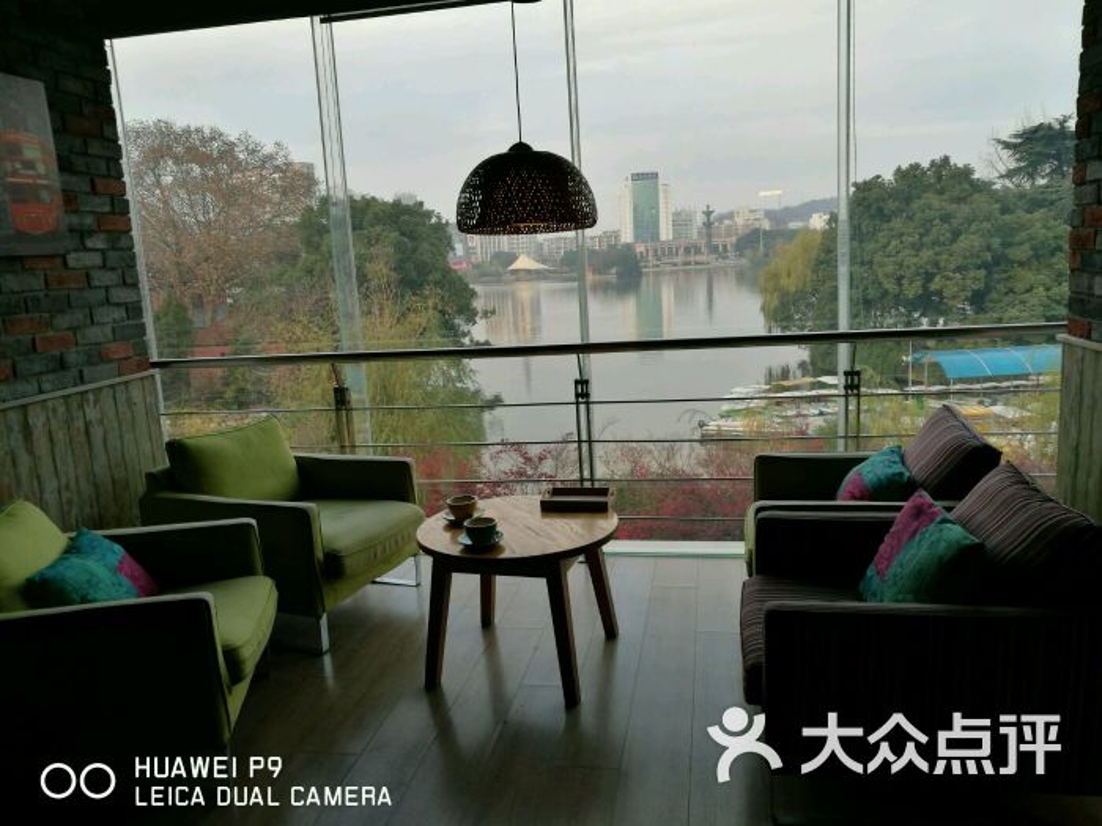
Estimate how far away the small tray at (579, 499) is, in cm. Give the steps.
Edges: (540, 499), (610, 499)
True size ≈ 27.6 cm
Apparent size = 610 − 540 = 70 px
Focal length ≈ 860 px
Depth = focal length × true size ÷ apparent size = 860 × 27.6 ÷ 70 = 339.1 cm
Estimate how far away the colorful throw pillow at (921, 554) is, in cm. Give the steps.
Edges: (863, 575), (979, 575)
True size ≈ 31.5 cm
Apparent size = 979 − 863 = 116 px
Depth = focal length × true size ÷ apparent size = 860 × 31.5 ÷ 116 = 233.5 cm
